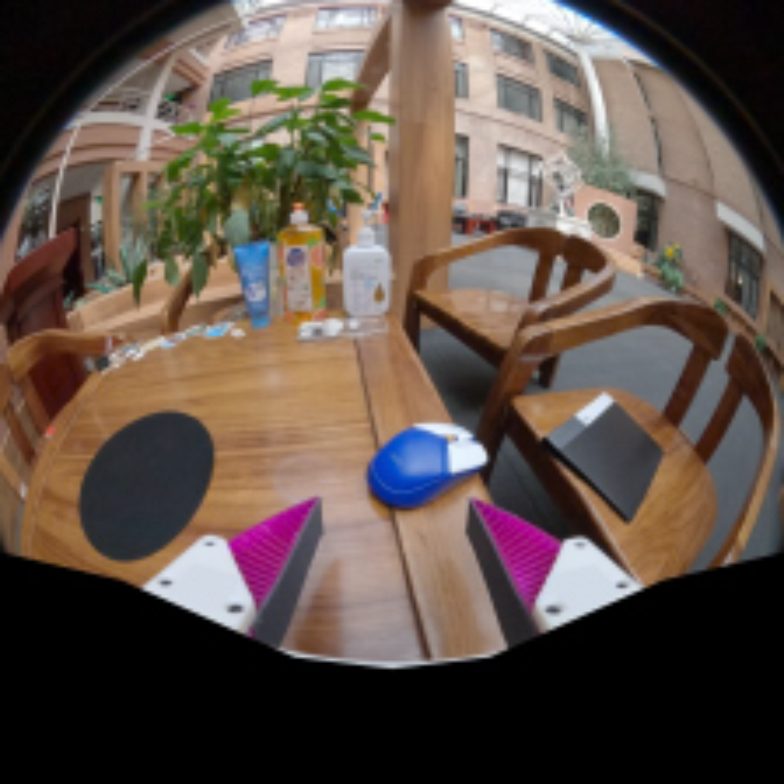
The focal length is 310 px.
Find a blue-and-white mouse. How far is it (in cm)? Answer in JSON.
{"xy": [428, 463], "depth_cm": 23.3}
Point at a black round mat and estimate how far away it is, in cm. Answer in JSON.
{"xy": [145, 484], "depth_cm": 22.4}
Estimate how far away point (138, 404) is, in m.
0.33
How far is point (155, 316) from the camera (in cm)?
129.8
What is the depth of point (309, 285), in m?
0.49
